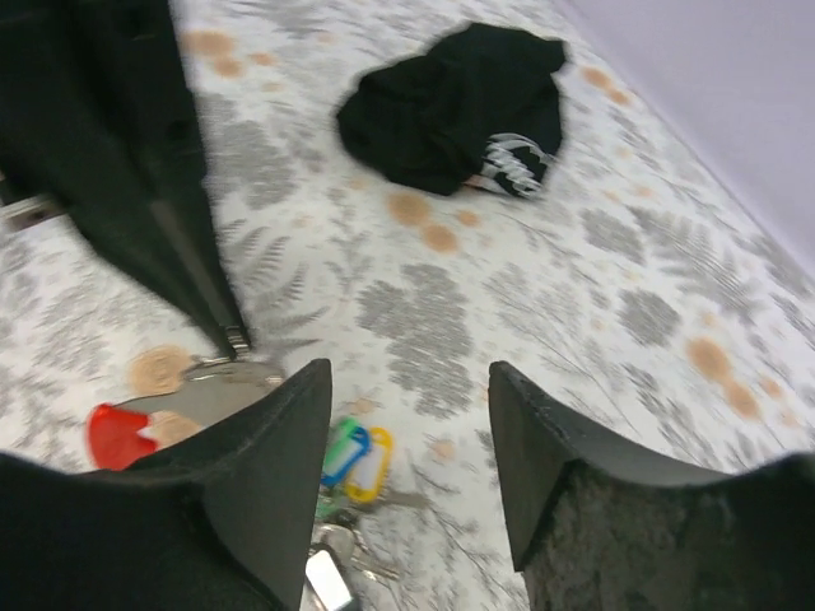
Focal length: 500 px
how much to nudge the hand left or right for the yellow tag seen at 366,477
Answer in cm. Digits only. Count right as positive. -2.8
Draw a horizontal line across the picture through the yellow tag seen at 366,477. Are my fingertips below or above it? above
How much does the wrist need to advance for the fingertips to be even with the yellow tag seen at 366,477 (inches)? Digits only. 1.5
